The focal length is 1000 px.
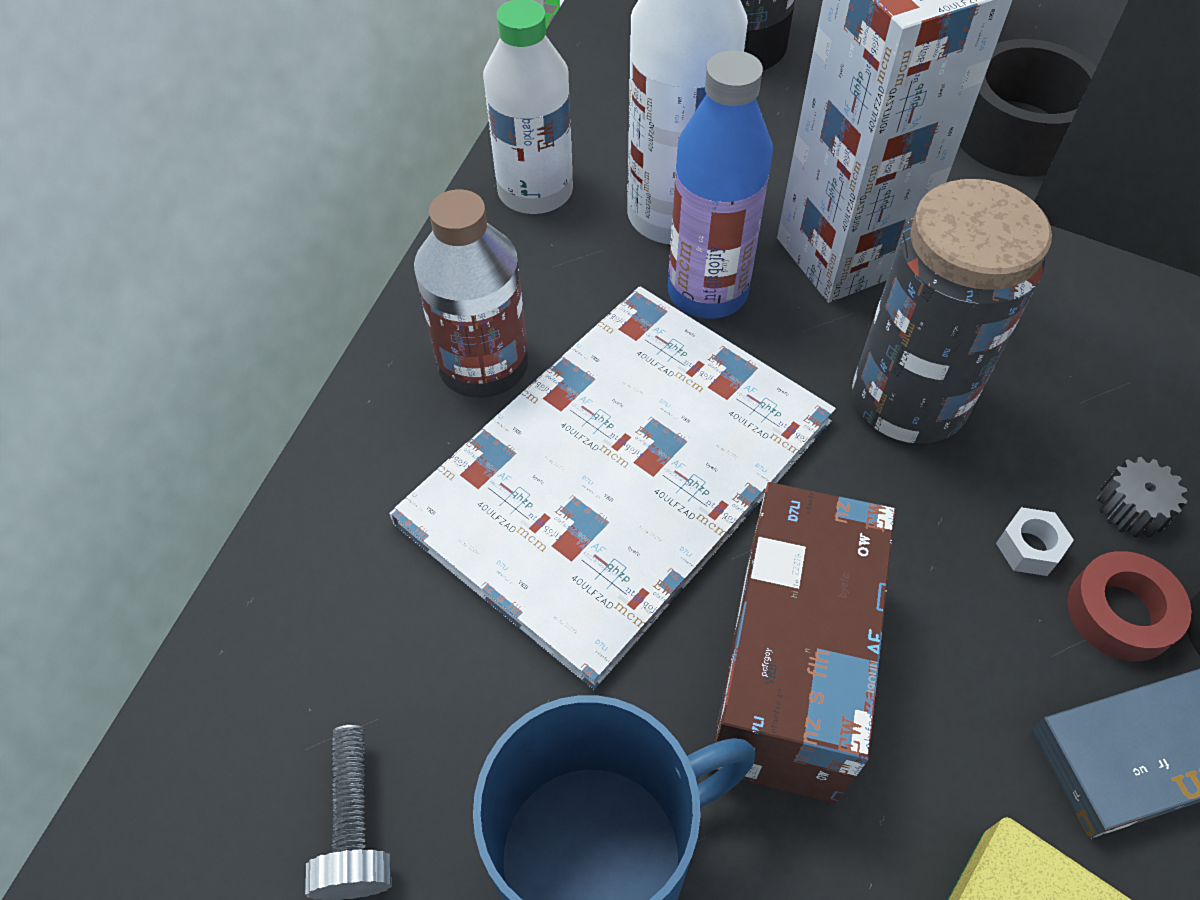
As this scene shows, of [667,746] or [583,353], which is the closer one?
[667,746]

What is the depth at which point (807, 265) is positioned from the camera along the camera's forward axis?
0.684 m

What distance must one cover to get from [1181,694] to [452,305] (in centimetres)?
43.2

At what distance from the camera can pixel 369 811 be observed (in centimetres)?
49.9

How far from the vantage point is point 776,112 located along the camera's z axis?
30.90 inches

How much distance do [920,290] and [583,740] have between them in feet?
0.922

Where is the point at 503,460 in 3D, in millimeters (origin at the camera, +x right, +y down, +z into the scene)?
(-57, 6, 594)

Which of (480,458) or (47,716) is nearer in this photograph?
(480,458)

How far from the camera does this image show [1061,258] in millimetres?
698

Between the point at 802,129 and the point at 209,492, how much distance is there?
57.9 cm

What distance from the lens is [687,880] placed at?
0.480 meters

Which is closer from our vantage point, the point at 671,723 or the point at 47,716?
the point at 671,723

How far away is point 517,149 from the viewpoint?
26.70 inches

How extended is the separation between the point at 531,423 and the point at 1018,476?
0.294m

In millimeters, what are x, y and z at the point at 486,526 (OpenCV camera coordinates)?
(-64, 43, 570)

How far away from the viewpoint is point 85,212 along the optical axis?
25.39 inches

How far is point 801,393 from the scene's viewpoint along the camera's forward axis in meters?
0.619
